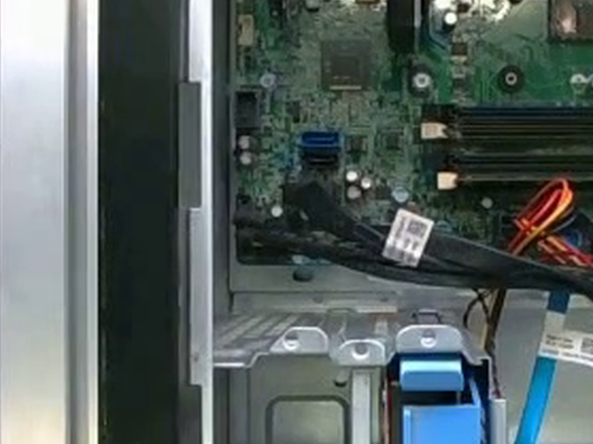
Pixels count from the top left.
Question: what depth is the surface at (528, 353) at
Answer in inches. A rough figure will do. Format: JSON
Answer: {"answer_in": 15}

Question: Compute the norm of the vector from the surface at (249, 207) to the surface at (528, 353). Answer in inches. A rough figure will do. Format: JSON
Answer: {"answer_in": 6}

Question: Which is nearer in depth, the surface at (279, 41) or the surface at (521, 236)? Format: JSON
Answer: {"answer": "surface at (521, 236)"}

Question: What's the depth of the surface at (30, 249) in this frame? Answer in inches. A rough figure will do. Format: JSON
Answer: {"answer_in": 16}

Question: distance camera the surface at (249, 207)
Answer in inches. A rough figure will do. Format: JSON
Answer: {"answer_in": 14}

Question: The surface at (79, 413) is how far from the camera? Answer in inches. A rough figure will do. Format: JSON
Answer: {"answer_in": 16}

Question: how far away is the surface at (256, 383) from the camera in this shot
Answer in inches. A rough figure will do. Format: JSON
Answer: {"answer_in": 15}

